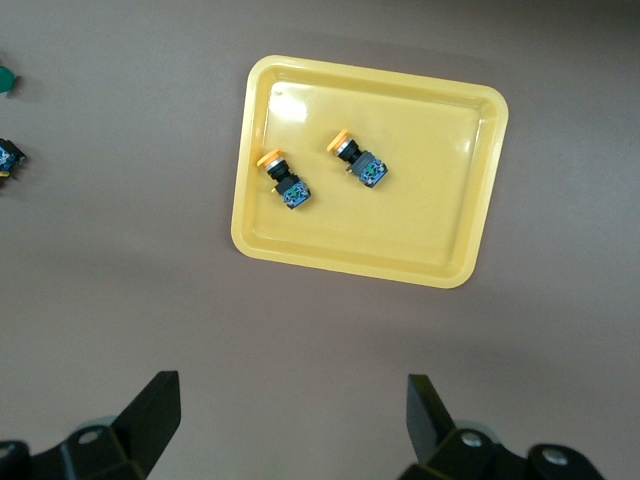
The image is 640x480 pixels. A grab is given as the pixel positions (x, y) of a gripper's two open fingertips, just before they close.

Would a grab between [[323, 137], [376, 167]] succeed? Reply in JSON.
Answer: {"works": false, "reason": "finger_hits_object"}

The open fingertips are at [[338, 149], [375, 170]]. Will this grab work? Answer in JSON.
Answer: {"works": false, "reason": "too_narrow"}

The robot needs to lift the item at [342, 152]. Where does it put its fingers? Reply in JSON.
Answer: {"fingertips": [[342, 176], [371, 143]]}

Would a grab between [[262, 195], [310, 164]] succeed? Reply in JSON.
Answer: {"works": true}

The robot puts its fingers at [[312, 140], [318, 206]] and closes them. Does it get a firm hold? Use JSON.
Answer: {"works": false, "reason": "slips"}

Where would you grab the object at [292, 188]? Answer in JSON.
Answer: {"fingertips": [[269, 192], [301, 167]]}

